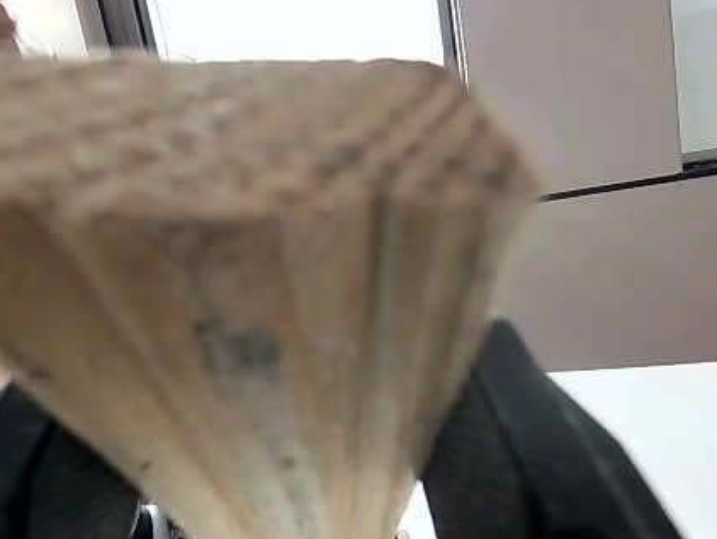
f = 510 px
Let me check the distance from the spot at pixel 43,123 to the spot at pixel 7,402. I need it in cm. 3.6 cm.
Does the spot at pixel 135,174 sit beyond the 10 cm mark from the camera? No.
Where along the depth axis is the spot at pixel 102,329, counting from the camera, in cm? 5.0 cm.
